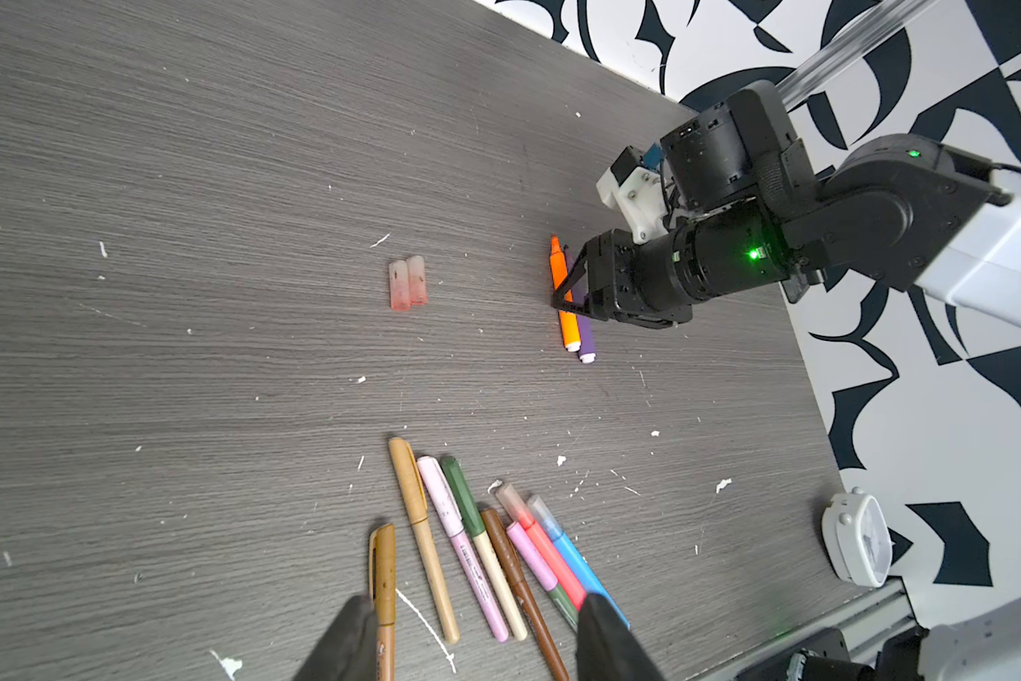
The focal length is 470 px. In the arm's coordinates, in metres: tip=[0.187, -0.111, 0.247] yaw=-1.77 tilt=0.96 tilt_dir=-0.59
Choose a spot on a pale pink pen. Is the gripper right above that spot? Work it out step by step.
Pale pink pen: pixel (444, 504)
Going straight down, the gripper lands at: (278, 587)
Offset right in the picture: about 0.106 m
Offset up in the picture: about 0.050 m
Picture right, in the arm's axes = (cos(yaw), sin(yaw)) = (cos(-1.77), sin(-1.77)) = (-0.198, -0.980)
Picture up, in the arm's axes = (-sin(yaw), cos(yaw)) = (0.980, -0.198)
Move = offset right * picture right + offset up * picture up = 0.106 * (-0.198, -0.980) + 0.050 * (0.980, -0.198) = (0.028, -0.114) m
New position = tip + move = (0.187, -0.111) + (0.028, -0.114) = (0.215, -0.225) m
Length of the move = sqrt(0.028^2 + (-0.114)^2) = 0.117 m
Lined up (within 0.02 m)? 0.117 >= 0.02, so no
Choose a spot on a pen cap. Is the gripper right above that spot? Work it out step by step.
Pen cap: pixel (449, 464)
Going straight down, the gripper lands at: (278, 587)
Offset right in the picture: about 0.111 m
Offset up in the picture: about 0.078 m
Picture right, in the arm's axes = (cos(yaw), sin(yaw)) = (cos(-1.77), sin(-1.77)) = (-0.198, -0.980)
Picture up, in the arm's axes = (-sin(yaw), cos(yaw)) = (0.980, -0.198)
Move = offset right * picture right + offset up * picture up = 0.111 * (-0.198, -0.980) + 0.078 * (0.980, -0.198) = (0.054, -0.124) m
New position = tip + move = (0.187, -0.111) + (0.054, -0.124) = (0.241, -0.235) m
Length of the move = sqrt(0.054^2 + (-0.124)^2) = 0.135 m
Lined up (within 0.02 m)? 0.135 >= 0.02, so no
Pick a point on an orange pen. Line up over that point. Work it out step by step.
Orange pen: pixel (556, 251)
Going straight down, the gripper lands at: (278, 587)
Offset right in the picture: about 0.228 m
Offset up in the picture: about 0.295 m
Picture right, in the arm's axes = (cos(yaw), sin(yaw)) = (cos(-1.77), sin(-1.77)) = (-0.198, -0.980)
Picture up, in the arm's axes = (-sin(yaw), cos(yaw)) = (0.980, -0.198)
Move = offset right * picture right + offset up * picture up = 0.228 * (-0.198, -0.980) + 0.295 * (0.980, -0.198) = (0.244, -0.282) m
New position = tip + move = (0.187, -0.111) + (0.244, -0.282) = (0.431, -0.393) m
Length of the move = sqrt(0.244^2 + (-0.282)^2) = 0.373 m
Already lined up (within 0.02 m)? 0.373 >= 0.02, so no
